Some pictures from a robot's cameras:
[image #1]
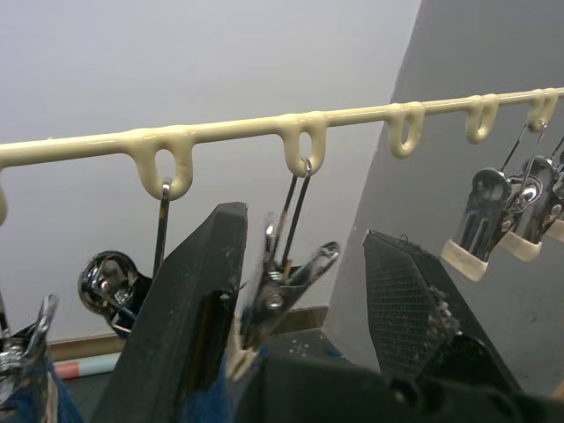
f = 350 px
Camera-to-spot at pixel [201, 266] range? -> 0.069 m
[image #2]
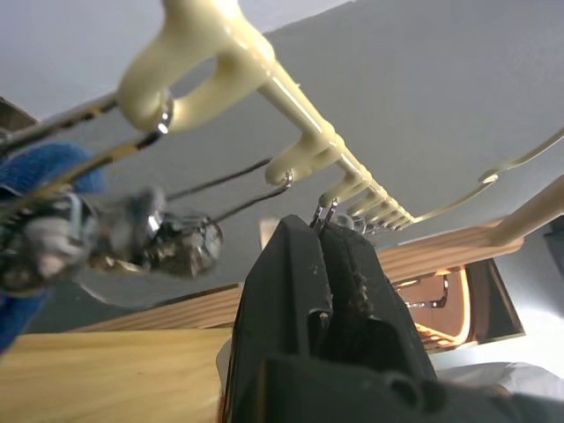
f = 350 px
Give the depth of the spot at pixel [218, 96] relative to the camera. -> 0.085 m
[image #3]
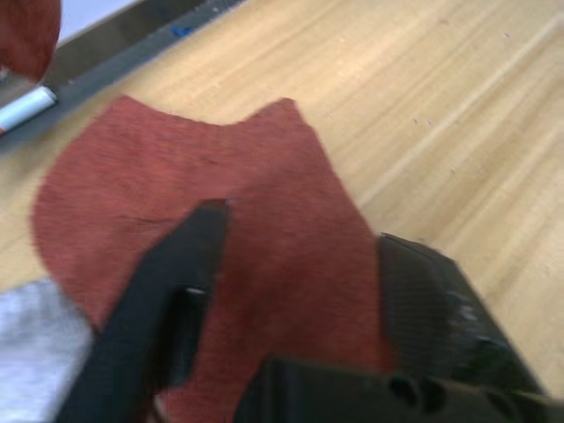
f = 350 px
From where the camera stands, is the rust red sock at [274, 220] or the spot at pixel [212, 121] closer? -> The rust red sock at [274, 220]
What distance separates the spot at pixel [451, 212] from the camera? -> 0.132 m
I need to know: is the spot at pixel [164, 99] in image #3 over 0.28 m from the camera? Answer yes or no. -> No
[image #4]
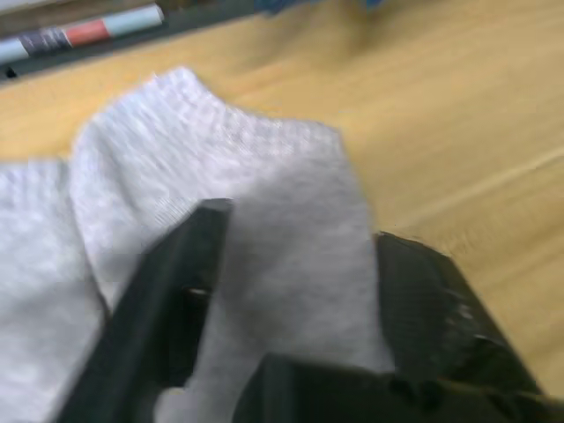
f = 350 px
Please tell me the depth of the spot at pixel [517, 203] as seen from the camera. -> 0.127 m
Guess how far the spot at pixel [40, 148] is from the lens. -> 0.141 m
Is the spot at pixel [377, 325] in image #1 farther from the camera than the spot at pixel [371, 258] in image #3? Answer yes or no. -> No
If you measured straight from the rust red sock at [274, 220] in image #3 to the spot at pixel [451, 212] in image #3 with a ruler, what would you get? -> 0.068 m
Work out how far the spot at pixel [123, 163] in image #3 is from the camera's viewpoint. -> 0.142 m
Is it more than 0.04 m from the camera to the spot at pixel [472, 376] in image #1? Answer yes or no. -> Yes
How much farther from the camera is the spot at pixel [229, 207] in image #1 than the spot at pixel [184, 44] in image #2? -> 0.028 m
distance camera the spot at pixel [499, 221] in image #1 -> 0.174 m
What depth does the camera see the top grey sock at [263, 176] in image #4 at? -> 0.110 m
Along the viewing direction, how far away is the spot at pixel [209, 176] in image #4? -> 0.111 m
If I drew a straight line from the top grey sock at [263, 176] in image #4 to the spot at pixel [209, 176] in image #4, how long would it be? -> 0.018 m
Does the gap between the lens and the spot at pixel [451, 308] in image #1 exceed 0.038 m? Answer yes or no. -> Yes
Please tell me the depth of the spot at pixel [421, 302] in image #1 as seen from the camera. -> 0.072 m
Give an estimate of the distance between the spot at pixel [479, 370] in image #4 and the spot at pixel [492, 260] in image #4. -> 0.069 m
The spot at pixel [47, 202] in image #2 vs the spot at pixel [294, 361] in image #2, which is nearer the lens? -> The spot at pixel [294, 361] in image #2
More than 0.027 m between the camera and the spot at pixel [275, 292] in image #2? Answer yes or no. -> Yes
